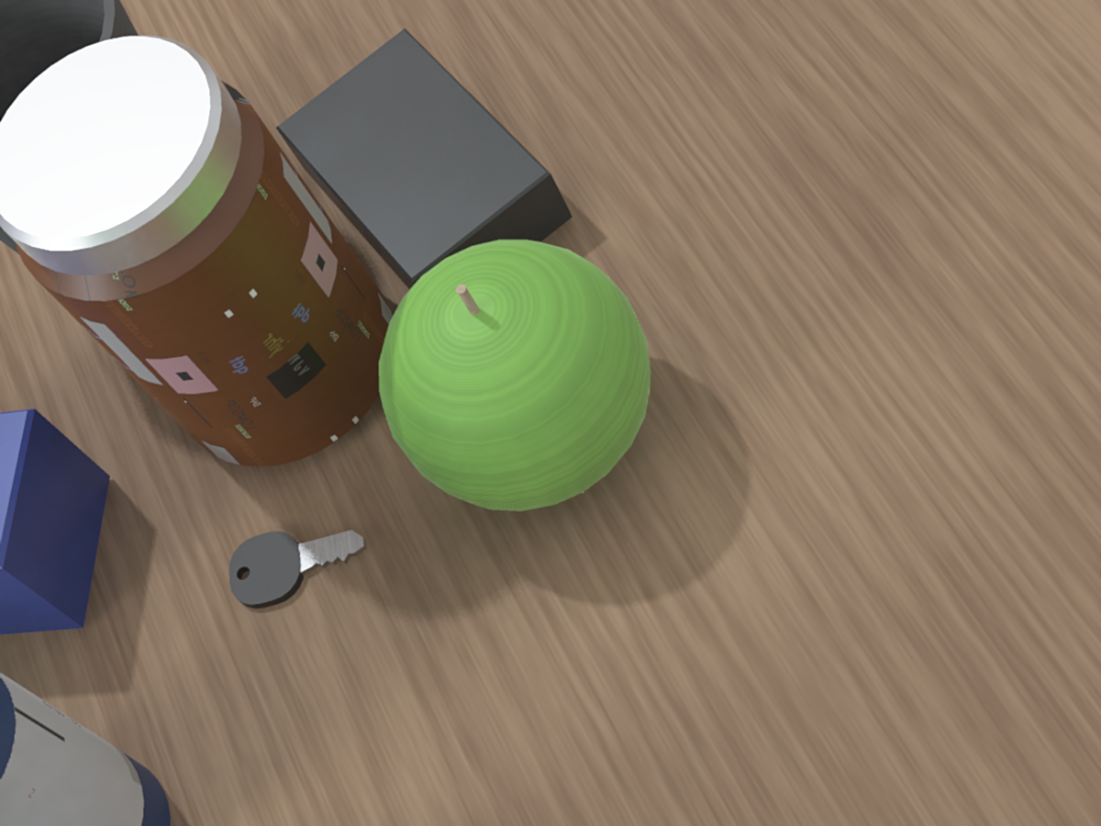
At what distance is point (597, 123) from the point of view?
0.540 m

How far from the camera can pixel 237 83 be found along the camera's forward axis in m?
0.592

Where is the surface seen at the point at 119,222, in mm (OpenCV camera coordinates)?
(-99, -44, 417)

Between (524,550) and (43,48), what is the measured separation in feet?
0.682

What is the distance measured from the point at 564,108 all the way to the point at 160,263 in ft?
0.529

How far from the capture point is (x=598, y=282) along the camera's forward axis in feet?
1.482

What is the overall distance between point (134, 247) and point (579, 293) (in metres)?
0.106

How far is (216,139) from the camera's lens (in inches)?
16.71

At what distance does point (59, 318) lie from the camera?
566mm

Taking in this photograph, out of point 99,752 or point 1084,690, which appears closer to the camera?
point 1084,690

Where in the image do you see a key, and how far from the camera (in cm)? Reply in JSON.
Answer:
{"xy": [284, 564], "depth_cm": 49.5}

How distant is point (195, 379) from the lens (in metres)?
0.466

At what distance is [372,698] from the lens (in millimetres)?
471

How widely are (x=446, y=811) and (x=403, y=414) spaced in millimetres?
99

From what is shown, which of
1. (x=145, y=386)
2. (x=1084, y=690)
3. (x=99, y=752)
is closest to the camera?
(x=1084, y=690)

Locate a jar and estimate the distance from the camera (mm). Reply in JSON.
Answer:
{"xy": [192, 249], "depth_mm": 430}

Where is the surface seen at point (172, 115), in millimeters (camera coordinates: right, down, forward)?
(-89, -70, 429)

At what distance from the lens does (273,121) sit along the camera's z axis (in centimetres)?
57.9

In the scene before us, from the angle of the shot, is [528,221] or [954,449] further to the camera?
[528,221]
